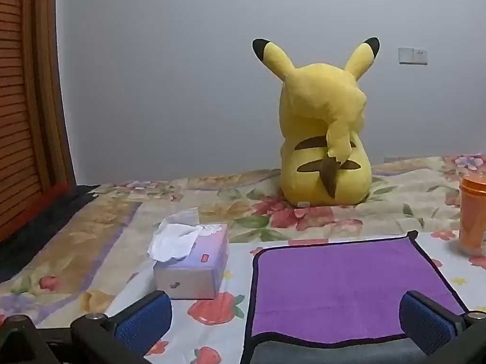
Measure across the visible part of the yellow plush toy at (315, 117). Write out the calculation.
Real span ≈ 35.3 cm
Opposite edges: (315, 63), (316, 206)
Apparent span = √((316 − 315)² + (206 − 63)²) = 143 px
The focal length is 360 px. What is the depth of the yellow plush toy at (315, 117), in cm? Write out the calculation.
Depth = focal length × real span ÷ apparent span = 360 × 35.3 ÷ 143 = 88.9 cm
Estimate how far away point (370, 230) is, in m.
0.732
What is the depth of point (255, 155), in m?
1.840
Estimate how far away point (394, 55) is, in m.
1.691
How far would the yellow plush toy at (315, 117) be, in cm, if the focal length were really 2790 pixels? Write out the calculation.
Depth = focal length × real span ÷ apparent span = 2790 × 35.3 ÷ 143 = 688.7 cm
